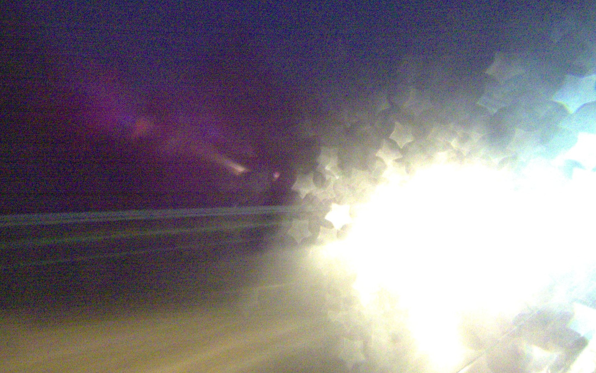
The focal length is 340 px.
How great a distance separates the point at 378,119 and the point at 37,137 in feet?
73.8

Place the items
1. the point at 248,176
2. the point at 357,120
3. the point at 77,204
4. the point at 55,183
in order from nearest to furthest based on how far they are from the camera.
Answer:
the point at 77,204 < the point at 55,183 < the point at 248,176 < the point at 357,120

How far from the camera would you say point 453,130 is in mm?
42563

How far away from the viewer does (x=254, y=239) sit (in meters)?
9.60

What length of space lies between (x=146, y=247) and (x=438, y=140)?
4196 centimetres

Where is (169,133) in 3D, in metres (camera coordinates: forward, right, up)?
(19.37, -7.39, 2.94)

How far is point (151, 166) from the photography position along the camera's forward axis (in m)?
17.1

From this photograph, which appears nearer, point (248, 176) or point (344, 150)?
point (248, 176)

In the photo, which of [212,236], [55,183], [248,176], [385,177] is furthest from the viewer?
[385,177]

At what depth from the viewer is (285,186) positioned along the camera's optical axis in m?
24.3

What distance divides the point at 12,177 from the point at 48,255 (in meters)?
10.5

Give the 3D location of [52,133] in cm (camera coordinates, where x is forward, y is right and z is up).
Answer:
(1367, -997, 208)

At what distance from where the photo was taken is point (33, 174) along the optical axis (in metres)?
14.8

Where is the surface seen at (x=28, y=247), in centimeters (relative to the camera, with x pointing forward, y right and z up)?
(897, -716, -156)

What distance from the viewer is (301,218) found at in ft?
50.6

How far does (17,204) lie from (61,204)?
137 centimetres

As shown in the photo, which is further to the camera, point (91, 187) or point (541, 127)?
point (541, 127)

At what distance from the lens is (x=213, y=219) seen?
14.4 meters

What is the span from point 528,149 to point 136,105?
5542cm

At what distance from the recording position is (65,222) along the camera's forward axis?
10.2 m

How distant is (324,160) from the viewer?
25013mm

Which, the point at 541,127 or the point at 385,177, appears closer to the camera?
the point at 385,177

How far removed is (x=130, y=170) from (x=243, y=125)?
6.59 meters
